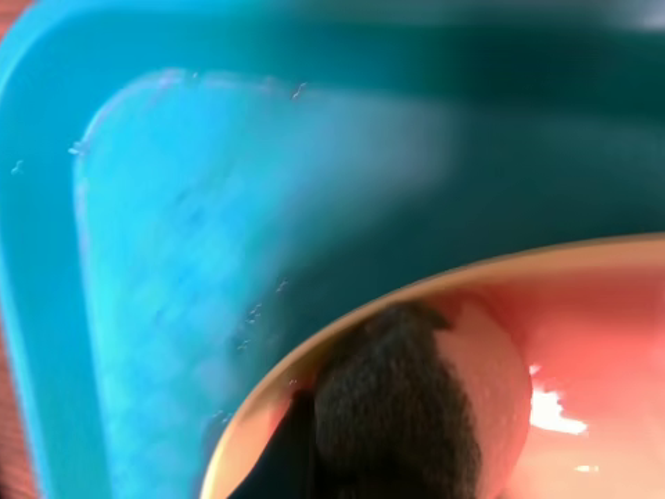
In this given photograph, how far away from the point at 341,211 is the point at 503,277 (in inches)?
1.39

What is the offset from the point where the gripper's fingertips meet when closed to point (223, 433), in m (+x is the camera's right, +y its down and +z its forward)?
(-0.030, 0.017, 0.029)

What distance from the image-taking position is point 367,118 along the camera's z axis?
0.278 ft

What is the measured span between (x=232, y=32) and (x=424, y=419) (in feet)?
0.247

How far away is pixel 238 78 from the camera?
89mm

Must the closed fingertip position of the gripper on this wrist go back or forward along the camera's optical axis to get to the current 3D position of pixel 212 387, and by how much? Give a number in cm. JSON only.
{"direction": "forward", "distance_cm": 2.6}

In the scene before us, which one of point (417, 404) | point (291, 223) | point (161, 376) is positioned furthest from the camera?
point (161, 376)

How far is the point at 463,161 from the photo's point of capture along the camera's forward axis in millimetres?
84

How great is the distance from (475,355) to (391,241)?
28mm

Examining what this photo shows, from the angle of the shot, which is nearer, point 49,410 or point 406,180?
point 406,180

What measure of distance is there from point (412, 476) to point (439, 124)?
5.9 cm

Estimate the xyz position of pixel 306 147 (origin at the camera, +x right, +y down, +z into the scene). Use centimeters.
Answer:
(-0.5, -2.0, 8.9)

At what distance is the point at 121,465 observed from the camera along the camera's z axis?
0.475 ft

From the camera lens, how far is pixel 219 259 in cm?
10.6

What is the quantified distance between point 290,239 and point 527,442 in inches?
2.68

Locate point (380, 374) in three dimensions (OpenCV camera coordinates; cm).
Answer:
(0.8, 2.1, 7.5)

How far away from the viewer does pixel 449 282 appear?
0.091 m

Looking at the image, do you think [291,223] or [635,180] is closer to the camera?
[635,180]

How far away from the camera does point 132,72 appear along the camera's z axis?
0.313 feet

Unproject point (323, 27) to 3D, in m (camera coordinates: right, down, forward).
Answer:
(-0.002, -0.039, 0.078)

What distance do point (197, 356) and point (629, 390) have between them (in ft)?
0.328

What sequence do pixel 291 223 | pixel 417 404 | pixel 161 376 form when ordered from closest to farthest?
1. pixel 417 404
2. pixel 291 223
3. pixel 161 376

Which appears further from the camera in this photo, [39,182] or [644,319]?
[39,182]

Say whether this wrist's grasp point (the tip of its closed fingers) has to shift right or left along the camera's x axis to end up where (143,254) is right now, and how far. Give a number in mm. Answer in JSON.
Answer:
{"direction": "left", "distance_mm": 47}

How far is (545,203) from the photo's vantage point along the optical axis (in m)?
0.083

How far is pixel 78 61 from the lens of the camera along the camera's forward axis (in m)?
0.092

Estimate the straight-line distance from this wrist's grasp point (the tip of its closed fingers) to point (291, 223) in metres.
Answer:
0.040
